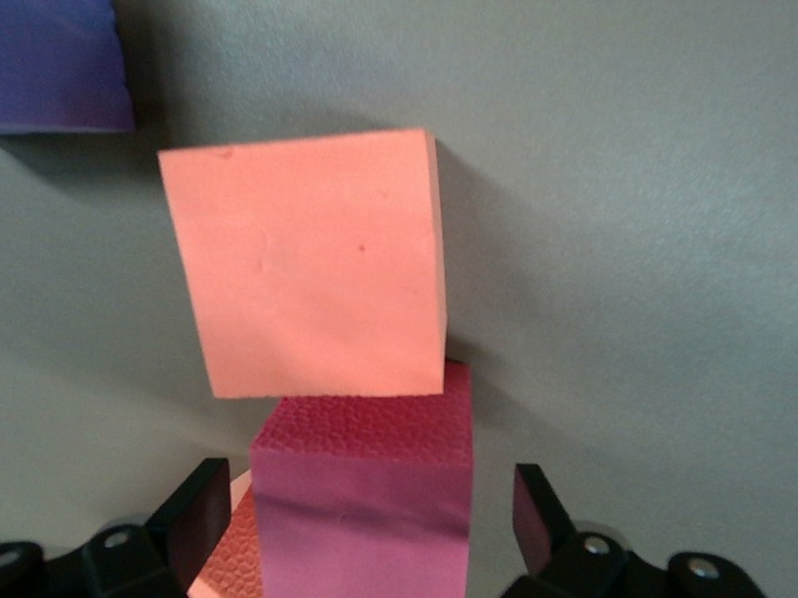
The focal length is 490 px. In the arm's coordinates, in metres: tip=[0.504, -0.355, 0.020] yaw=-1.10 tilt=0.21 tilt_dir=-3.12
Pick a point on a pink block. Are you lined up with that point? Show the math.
Pink block: pixel (362, 480)
Spot straight below the gripper: (372, 486)
Offset right in the image ≈ 0.004 m
Offset up in the image ≈ 0.033 m
Image right, in the arm's axes = (cos(yaw), sin(yaw)) = (cos(-1.10), sin(-1.10)) = (0.454, -0.891)
Image up, in the arm's axes = (-sin(yaw), cos(yaw)) = (0.891, 0.454)
Move = offset right × image right + offset up × image up = 0.004 × (0.454, -0.891) + 0.033 × (0.891, 0.454) = (0.031, 0.011) m
Target = tip + move = (0.504, -0.355) + (0.031, 0.011) = (0.535, -0.344) m
Distance to move = √(0.031² + 0.011²) = 0.033 m
Lined up (within 0.02 m)? 0.033 ≥ 0.02, so no
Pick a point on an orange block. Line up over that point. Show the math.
Orange block: pixel (312, 243)
Spot straight below the gripper: (372, 486)
Offset right in the image ≈ -0.006 m
Offset up in the image ≈ 0.088 m
Image right, in the arm's axes = (cos(yaw), sin(yaw)) = (cos(-1.10), sin(-1.10)) = (0.454, -0.891)
Image up, in the arm's axes = (-sin(yaw), cos(yaw)) = (0.891, 0.454)
Move = offset right × image right + offset up × image up = -0.006 × (0.454, -0.891) + 0.088 × (0.891, 0.454) = (0.076, 0.045) m
Target = tip + move = (0.504, -0.355) + (0.076, 0.045) = (0.580, -0.310) m
Distance to move = √(0.076² + 0.045²) = 0.088 m
Lined up to begin with (within 0.02 m)? 0.088 ≥ 0.02, so no
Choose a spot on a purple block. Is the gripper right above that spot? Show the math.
Purple block: pixel (62, 67)
Spot straight below the gripper: (372, 486)
Offset right in the image ≈ -0.081 m
Offset up in the image ≈ 0.133 m
Image right, in the arm's axes = (cos(yaw), sin(yaw)) = (cos(-1.10), sin(-1.10)) = (0.454, -0.891)
Image up, in the arm's axes = (-sin(yaw), cos(yaw)) = (0.891, 0.454)
Move = offset right × image right + offset up × image up = -0.081 × (0.454, -0.891) + 0.133 × (0.891, 0.454) = (0.082, 0.133) m
Target = tip + move = (0.504, -0.355) + (0.082, 0.133) = (0.586, -0.222) m
Distance to move = √(0.082² + 0.133²) = 0.156 m
Lined up (within 0.02 m)? 0.156 ≥ 0.02, so no
